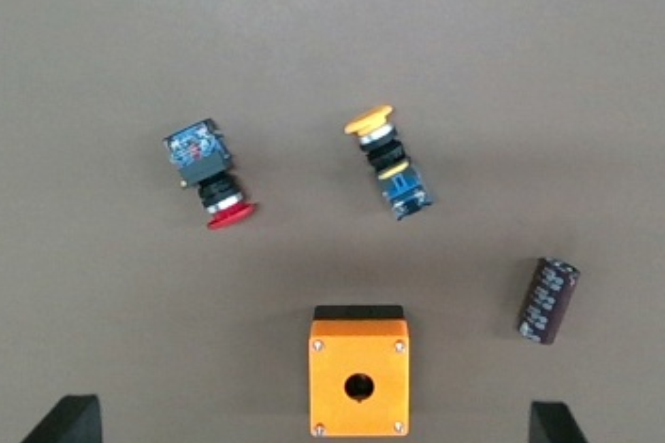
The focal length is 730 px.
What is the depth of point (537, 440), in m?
0.14
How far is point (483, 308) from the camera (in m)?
0.58
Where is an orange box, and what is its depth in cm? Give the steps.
Location: (358, 347)
Edges: (359, 306), (359, 436)
Apparent size = 436 − 306 = 130 px
Real size ≈ 9.5 cm
Distance from the camera = focal length × real size ÷ apparent size = 730 × 9.5 ÷ 130 = 53.3 cm
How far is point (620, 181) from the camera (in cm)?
56.9
